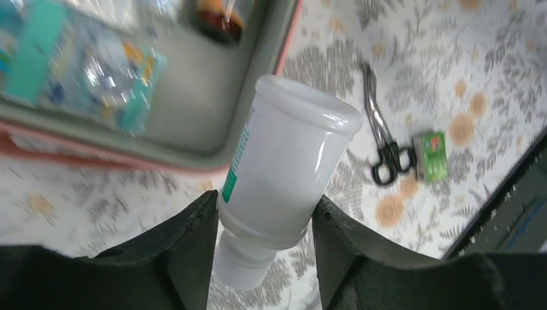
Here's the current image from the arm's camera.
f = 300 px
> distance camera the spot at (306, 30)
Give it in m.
It's roughly 0.312 meters from the lens.
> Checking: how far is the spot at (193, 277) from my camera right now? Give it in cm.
Close to 9.3 centimeters.
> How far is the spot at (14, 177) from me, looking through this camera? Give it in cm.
Depth: 24.2 centimeters.
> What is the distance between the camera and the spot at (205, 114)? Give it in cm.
Estimated at 28.4 centimeters.
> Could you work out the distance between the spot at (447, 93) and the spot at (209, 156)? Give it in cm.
Roughly 30.6 centimeters in a straight line.
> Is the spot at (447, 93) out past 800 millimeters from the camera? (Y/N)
N
